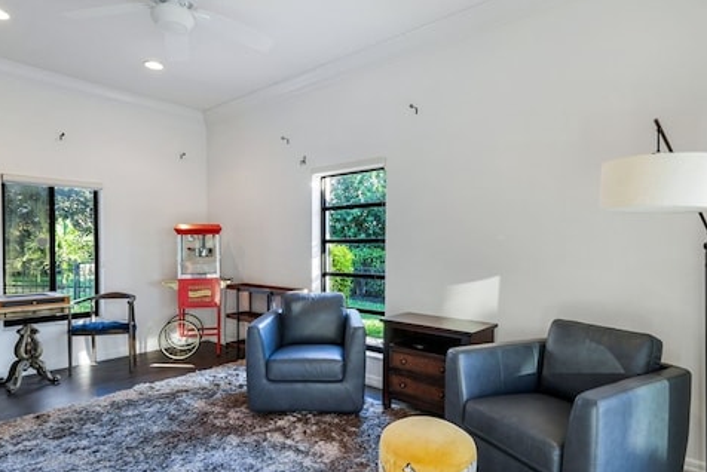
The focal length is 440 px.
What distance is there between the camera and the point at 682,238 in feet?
8.32

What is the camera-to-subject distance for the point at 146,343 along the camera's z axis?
5202mm

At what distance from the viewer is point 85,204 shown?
4.81m

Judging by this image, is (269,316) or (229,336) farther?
(229,336)

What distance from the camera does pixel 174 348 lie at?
533 centimetres

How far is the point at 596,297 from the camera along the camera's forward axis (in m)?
2.81

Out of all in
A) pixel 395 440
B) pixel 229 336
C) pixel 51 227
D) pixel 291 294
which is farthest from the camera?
pixel 229 336

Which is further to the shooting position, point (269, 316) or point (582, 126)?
point (269, 316)

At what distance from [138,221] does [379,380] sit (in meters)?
3.41

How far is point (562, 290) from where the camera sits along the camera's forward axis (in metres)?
2.95

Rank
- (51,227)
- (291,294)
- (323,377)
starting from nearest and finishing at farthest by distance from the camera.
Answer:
(323,377), (291,294), (51,227)

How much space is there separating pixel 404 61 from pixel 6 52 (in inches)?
141

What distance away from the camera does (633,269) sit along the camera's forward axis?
2.69 m

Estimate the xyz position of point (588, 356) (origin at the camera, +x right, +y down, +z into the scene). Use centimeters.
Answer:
(126, 65, 236)

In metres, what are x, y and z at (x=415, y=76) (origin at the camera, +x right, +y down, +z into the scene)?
(0.51, -1.33, 3.78)

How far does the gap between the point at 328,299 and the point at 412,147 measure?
57.9 inches

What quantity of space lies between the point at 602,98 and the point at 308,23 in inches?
85.3

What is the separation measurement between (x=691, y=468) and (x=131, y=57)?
521cm

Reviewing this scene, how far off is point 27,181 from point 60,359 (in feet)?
6.12

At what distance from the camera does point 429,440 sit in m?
1.80

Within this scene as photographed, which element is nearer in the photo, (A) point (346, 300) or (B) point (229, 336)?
(A) point (346, 300)

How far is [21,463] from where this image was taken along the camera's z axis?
2.44m

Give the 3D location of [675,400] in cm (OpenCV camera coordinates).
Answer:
(146, 75, 202)
